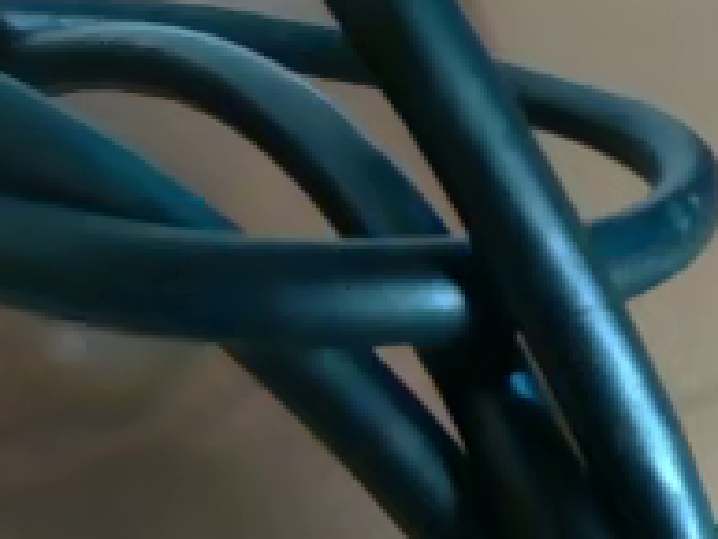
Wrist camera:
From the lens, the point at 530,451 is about 7.5 centimetres away.
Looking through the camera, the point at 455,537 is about 7.9 centimetres away.
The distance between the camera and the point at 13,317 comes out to 43.5 centimetres.
